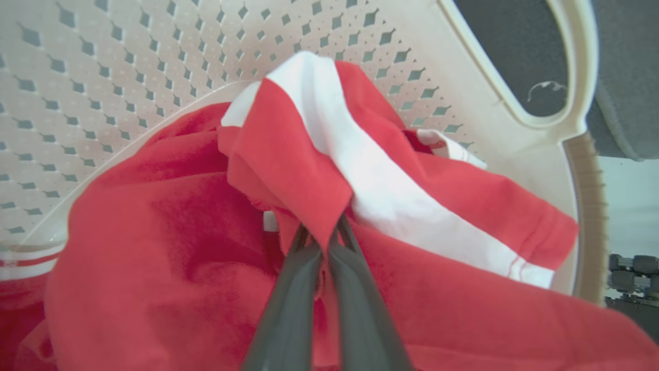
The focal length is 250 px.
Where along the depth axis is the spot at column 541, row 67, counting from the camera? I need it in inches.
The depth is 8.7 inches.
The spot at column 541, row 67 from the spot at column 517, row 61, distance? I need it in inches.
That's roughly 0.8 inches.
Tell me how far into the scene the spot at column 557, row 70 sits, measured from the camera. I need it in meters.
Somewhere near 0.214 meters.
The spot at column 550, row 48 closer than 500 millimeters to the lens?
yep
